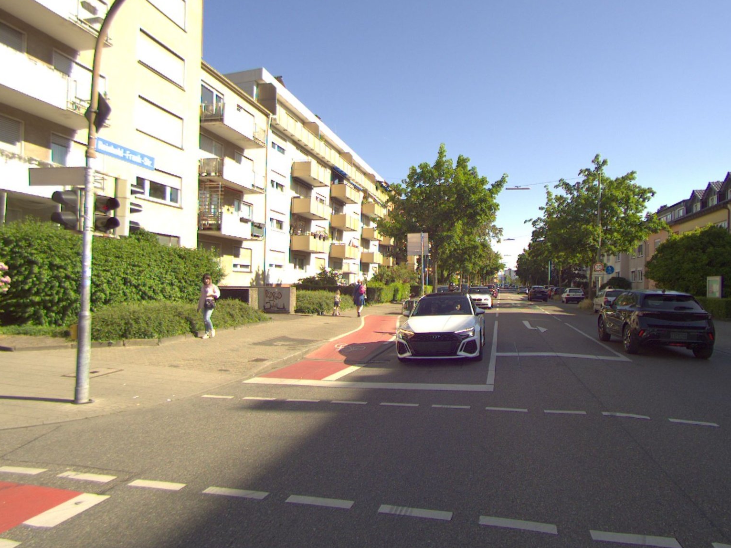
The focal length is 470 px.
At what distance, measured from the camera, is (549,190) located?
123ft

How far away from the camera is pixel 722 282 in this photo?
86.4ft

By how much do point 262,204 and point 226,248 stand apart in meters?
5.24

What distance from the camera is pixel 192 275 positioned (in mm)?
16830

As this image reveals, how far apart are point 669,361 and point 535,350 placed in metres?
2.65

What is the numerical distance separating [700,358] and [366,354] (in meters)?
7.37

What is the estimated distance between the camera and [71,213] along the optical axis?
21.5 feet

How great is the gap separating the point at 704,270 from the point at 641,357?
70.1 ft

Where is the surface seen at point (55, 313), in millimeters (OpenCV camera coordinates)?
(-7944, 971, 12359)

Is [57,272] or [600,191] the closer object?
[57,272]

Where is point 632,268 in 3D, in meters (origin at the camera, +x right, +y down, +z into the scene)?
(35.59, -0.77, 61.38)

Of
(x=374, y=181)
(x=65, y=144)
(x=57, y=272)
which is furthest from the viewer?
(x=374, y=181)

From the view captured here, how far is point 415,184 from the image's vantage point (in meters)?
28.4

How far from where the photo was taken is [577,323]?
1794cm

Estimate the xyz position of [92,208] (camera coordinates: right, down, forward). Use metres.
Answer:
(-3.88, -0.90, 6.84)

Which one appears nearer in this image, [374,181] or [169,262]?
[169,262]

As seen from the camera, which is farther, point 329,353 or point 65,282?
point 65,282

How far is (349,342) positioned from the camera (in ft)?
41.7

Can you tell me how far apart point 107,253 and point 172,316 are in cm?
273

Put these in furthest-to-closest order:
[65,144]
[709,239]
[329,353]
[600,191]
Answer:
[600,191], [709,239], [65,144], [329,353]

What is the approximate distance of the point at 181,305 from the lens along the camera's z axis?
13599 mm

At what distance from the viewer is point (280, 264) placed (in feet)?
115

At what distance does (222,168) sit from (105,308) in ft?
46.9
